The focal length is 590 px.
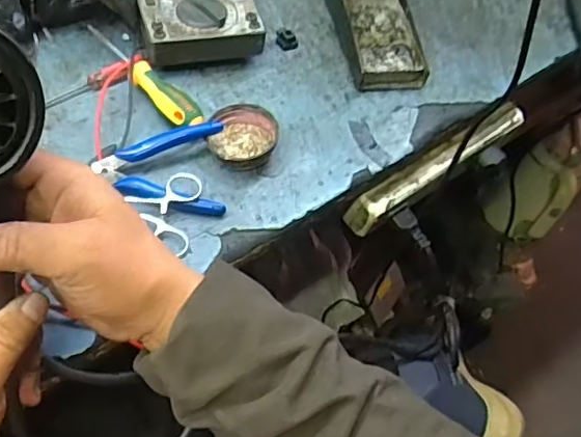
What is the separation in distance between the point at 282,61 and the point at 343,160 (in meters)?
0.133

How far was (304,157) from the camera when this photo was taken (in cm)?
52.8

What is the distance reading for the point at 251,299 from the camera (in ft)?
1.128

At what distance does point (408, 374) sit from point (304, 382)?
1.175ft

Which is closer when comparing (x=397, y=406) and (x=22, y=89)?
(x=22, y=89)

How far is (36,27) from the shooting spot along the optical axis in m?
0.549

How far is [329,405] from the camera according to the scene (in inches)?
13.10

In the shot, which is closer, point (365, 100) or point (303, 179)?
point (303, 179)

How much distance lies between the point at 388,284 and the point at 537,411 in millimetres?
463

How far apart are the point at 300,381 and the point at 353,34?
15.27 inches

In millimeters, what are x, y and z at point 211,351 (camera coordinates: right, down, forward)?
(-45, 75, 324)

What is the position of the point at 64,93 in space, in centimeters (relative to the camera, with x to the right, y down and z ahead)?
(-20.9, -11.5, 52.4)

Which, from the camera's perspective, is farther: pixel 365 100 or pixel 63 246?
pixel 365 100

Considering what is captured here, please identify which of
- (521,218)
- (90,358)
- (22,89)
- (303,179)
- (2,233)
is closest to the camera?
(22,89)

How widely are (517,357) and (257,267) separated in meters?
0.717

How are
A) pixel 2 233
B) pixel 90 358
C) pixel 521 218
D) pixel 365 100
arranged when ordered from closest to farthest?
pixel 2 233 < pixel 90 358 < pixel 365 100 < pixel 521 218

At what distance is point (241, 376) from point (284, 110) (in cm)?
30.0

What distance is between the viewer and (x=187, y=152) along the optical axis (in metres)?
0.508

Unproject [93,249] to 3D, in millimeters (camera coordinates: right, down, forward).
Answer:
(-100, 16, 286)

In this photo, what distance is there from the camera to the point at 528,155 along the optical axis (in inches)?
56.62

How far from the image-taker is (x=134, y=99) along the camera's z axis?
0.522m

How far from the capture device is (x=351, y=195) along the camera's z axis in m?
0.525

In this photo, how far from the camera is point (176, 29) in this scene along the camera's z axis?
1.735ft
